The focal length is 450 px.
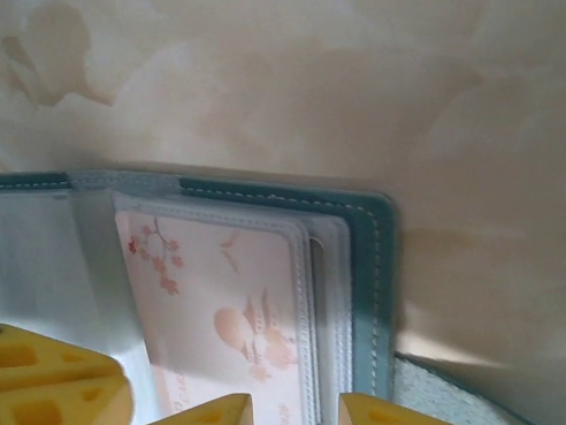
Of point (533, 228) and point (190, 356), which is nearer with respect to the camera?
point (533, 228)

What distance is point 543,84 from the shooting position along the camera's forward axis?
0.07 metres

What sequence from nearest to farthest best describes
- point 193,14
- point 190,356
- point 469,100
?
point 469,100
point 193,14
point 190,356

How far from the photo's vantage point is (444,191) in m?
0.09

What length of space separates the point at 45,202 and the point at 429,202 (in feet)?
0.34

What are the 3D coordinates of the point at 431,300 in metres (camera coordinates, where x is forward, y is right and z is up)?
(0.098, 0.033, -0.019)

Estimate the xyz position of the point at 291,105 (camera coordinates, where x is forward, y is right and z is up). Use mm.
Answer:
(99, 2, 23)

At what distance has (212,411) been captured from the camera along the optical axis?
3.11 inches

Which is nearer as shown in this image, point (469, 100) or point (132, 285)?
point (469, 100)

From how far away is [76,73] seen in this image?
0.426 ft

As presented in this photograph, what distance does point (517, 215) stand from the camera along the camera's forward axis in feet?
0.27

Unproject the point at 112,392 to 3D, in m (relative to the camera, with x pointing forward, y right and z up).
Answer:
(0.119, -0.046, -0.048)

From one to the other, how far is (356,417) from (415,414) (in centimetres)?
1.1

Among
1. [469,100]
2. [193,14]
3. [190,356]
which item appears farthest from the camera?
[190,356]

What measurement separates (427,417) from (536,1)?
70mm

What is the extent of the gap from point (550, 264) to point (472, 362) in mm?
29

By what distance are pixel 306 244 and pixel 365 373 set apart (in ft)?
0.12

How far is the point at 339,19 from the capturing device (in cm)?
8.8

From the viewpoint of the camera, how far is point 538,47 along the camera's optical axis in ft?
0.24

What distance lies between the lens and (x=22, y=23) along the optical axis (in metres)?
0.13

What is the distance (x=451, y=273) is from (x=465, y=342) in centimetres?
1.7

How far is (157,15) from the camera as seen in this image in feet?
0.36
